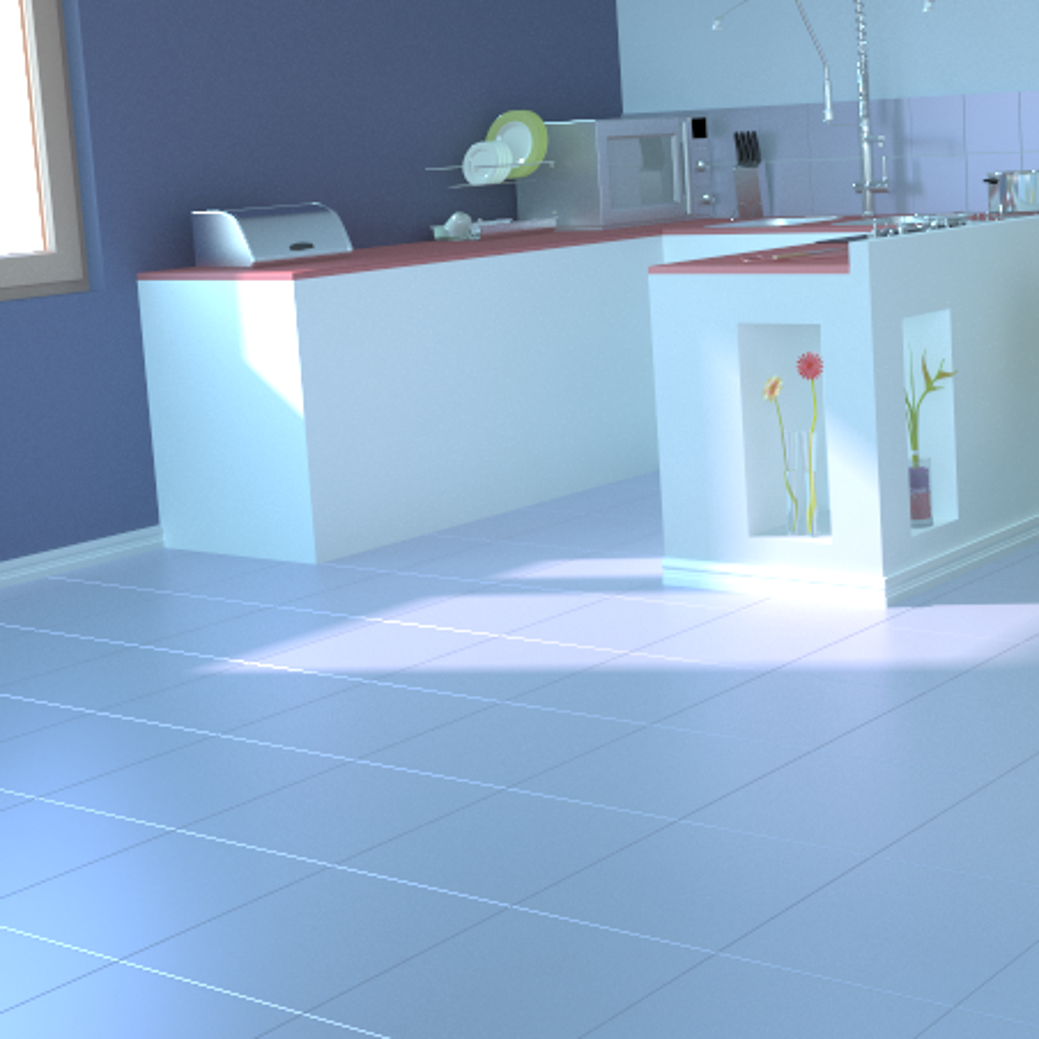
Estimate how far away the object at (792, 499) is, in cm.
464.3
